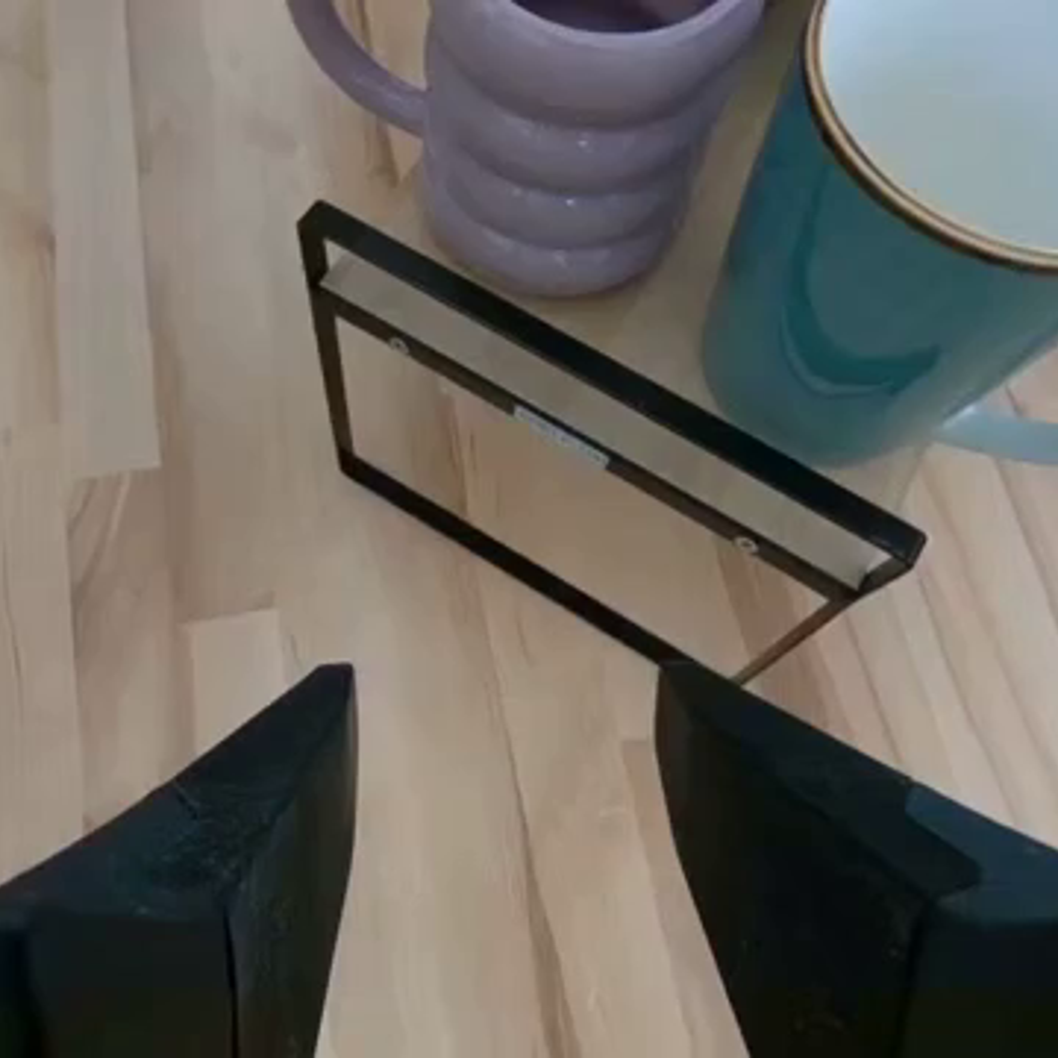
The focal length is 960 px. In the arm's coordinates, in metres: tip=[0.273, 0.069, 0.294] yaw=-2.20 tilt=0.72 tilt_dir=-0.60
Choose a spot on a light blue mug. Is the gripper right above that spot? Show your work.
Light blue mug: at (1018, 142)
Where the gripper would land: (469, 843)
Gap right in the image ≈ 0.110 m
Gap up in the image ≈ 0.123 m
Image right, in the arm's axes = (cos(yaw), sin(yaw)) = (cos(-2.20), sin(-2.20)) = (-0.589, -0.808)
Image up, in the arm's axes = (-sin(yaw), cos(yaw)) = (0.808, -0.589)
Move = gap right · image right + gap up · image up = 0.110 · (-0.589, -0.808) + 0.123 · (0.808, -0.589) = (0.035, -0.161) m
New position = tip + move = (0.273, 0.069) + (0.035, -0.161) = (0.308, -0.092) m
Length of the move = √(0.035² + (-0.161)²) = 0.165 m
Lined up (within 0.02 m)? 0.165 ≥ 0.02, so no
